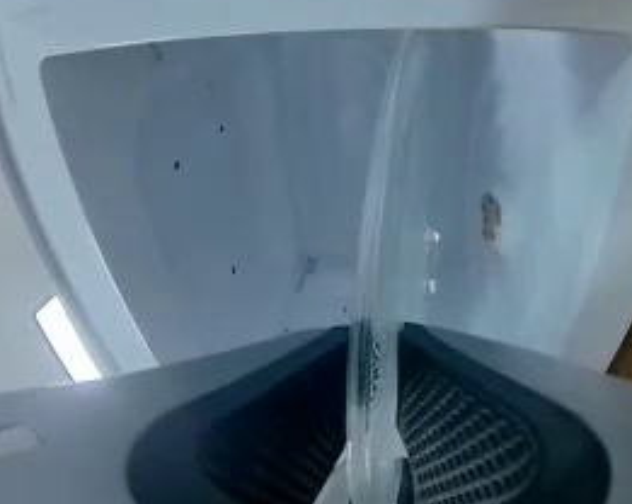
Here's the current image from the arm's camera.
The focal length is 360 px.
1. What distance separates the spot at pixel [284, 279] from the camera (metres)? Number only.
0.388
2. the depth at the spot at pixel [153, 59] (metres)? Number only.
0.150
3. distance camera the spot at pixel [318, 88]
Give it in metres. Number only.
0.314
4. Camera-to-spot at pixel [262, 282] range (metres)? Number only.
0.344
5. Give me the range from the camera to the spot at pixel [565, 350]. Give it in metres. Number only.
0.127
